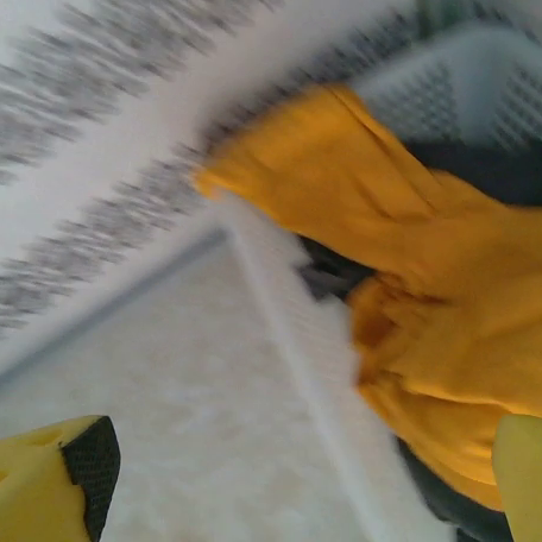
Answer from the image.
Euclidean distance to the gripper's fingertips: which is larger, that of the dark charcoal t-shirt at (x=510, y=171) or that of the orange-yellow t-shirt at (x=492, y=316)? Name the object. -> dark charcoal t-shirt
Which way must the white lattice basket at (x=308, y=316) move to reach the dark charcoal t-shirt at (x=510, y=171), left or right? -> right
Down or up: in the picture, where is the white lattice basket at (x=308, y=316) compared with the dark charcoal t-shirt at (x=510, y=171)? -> down
